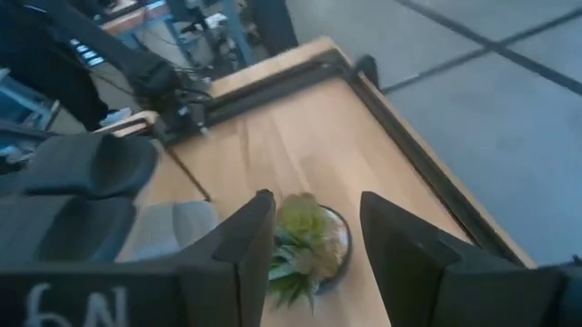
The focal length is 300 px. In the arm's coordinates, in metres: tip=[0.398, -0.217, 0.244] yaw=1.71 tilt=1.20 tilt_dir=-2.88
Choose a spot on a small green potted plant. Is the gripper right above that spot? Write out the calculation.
Small green potted plant: pixel (304, 239)
Going straight down, the gripper lands: below the image
Offset right in the image ≈ -0.048 m
Offset up in the image ≈ 0.100 m
Image right, in the arm's axes = (cos(yaw), sin(yaw)) = (cos(1.71), sin(1.71)) = (-0.139, 0.990)
Image up, in the arm's axes = (-sin(yaw), cos(yaw)) = (-0.990, -0.139)
Move = offset right * image right + offset up * image up = -0.048 * (-0.139, 0.990) + 0.100 * (-0.990, -0.139) = (-0.092, -0.061) m
Target = tip + move = (0.398, -0.217) + (-0.092, -0.061) = (0.306, -0.278) m
Distance to move = sqrt((-0.092)^2 + (-0.061)^2) = 0.110 m
Lined up (within 0.02 m)? 0.110 >= 0.02, so no
